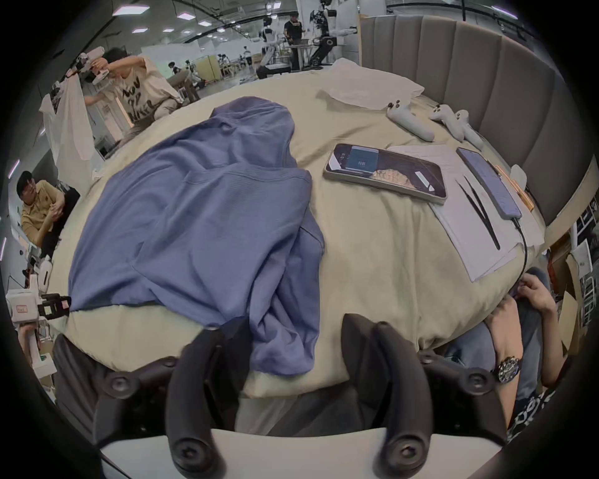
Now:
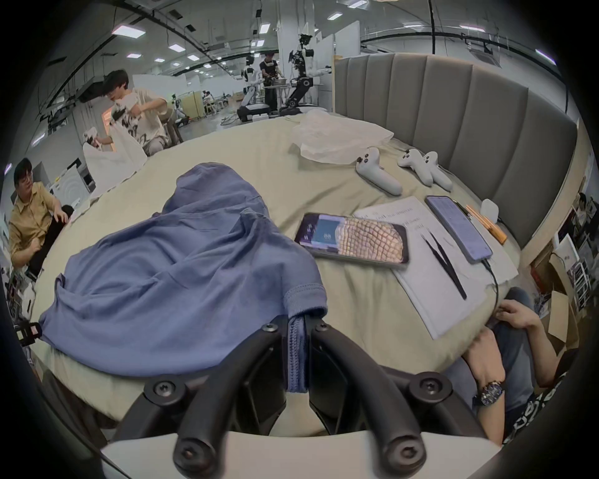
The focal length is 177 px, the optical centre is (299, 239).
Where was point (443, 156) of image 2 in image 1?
[473, 117]
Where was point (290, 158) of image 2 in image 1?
[318, 101]
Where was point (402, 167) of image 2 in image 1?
[433, 120]
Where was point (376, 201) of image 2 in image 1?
[409, 142]
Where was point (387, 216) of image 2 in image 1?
[420, 156]
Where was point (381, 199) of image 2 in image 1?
[413, 141]
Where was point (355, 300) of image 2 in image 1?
[393, 225]
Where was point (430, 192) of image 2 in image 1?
[461, 145]
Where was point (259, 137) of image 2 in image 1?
[283, 86]
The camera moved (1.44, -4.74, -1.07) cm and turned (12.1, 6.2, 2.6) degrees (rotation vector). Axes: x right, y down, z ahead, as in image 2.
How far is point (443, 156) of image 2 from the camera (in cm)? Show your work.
Match in image 1: (473, 117)
Lens distortion: too large to triangulate
Estimated depth ≈ 37.1 cm
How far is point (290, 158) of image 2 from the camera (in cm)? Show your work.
Match in image 1: (318, 101)
Lens distortion: too large to triangulate
Estimated depth ≈ 41.2 cm
